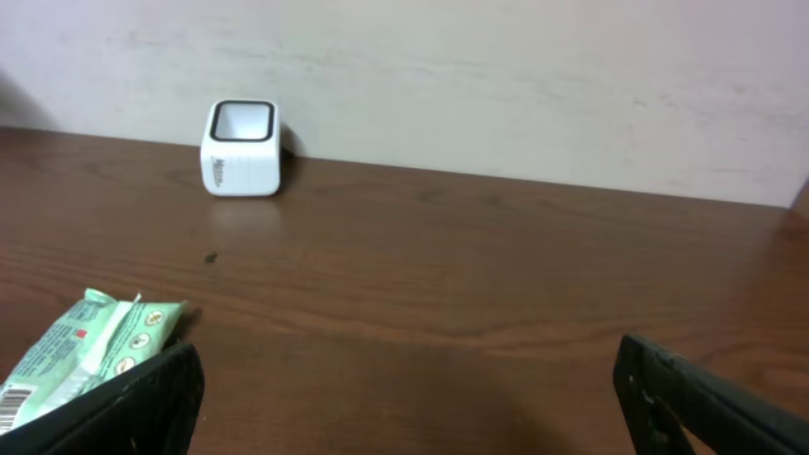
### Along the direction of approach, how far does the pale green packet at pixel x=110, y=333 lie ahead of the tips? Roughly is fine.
Roughly 14cm

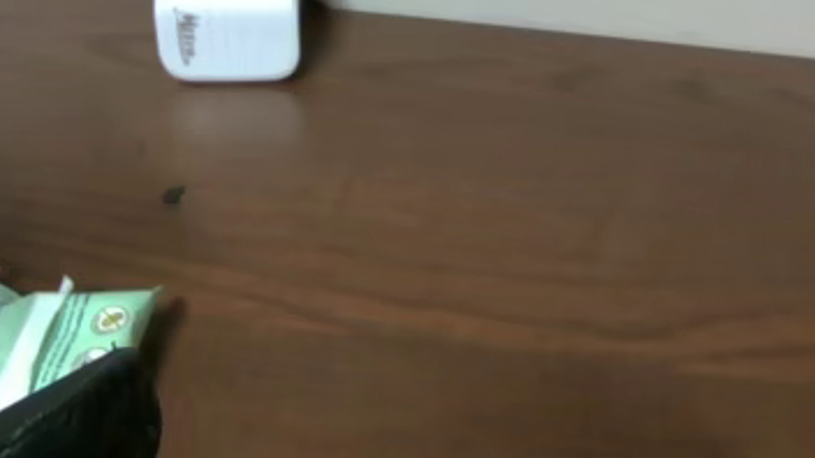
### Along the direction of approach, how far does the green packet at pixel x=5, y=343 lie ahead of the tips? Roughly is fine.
Roughly 14cm

